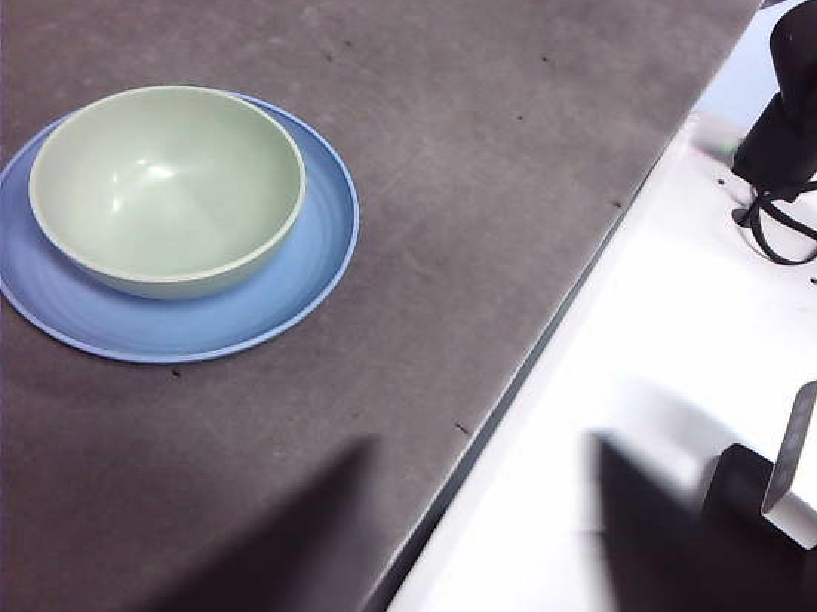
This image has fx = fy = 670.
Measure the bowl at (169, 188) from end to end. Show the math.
Actual size ≈ 13.3 cm
Endpoints: (53, 131), (278, 244)
Size in the image = √((278 − 53)² + (244 − 131)²) = 252 px
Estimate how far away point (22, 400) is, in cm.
34.1
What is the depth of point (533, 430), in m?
0.393
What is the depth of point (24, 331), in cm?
36.2
